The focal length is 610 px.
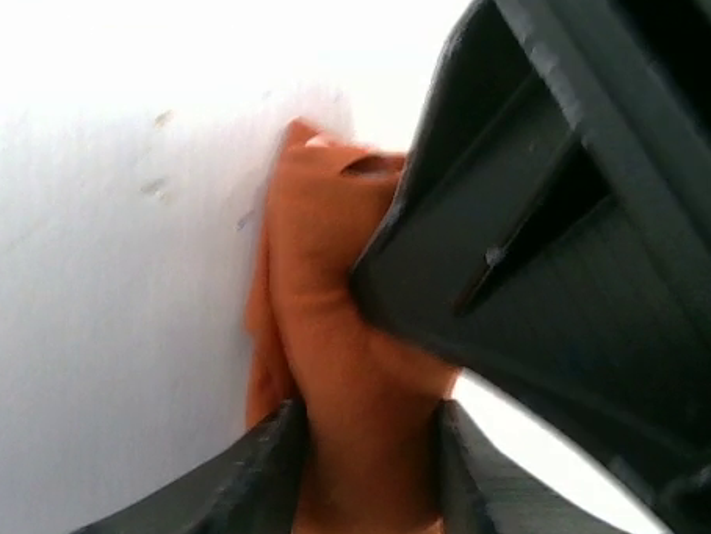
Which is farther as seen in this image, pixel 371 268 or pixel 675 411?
pixel 371 268

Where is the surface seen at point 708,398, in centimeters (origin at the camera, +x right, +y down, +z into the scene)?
(3.9, 1.5, 6.4)

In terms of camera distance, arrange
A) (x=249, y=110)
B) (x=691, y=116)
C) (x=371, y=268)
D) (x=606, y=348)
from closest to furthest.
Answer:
1. (x=691, y=116)
2. (x=606, y=348)
3. (x=371, y=268)
4. (x=249, y=110)

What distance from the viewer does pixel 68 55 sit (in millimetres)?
121

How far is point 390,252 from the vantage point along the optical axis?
11.7 cm

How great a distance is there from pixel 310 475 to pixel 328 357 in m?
0.03

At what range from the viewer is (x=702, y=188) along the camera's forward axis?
0.169 ft

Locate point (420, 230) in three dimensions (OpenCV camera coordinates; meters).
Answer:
(0.012, -0.006, 0.109)

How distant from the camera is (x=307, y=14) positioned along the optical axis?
0.15m

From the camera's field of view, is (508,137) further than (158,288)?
No

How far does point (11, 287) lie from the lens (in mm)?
116

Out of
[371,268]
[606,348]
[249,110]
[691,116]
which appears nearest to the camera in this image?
[691,116]

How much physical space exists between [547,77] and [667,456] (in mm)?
46

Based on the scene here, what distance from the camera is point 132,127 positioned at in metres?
0.13

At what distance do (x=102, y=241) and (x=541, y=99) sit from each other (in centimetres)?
8.8

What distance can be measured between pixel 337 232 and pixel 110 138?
49 millimetres

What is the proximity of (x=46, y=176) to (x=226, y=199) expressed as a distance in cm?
3.6

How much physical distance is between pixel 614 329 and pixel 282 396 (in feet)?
0.27

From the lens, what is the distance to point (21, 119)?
117mm

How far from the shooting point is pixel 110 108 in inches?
4.95

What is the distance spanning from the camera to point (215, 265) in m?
0.14

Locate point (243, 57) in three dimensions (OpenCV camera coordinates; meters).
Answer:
(-0.025, -0.047, 0.142)

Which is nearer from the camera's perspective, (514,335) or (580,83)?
(580,83)
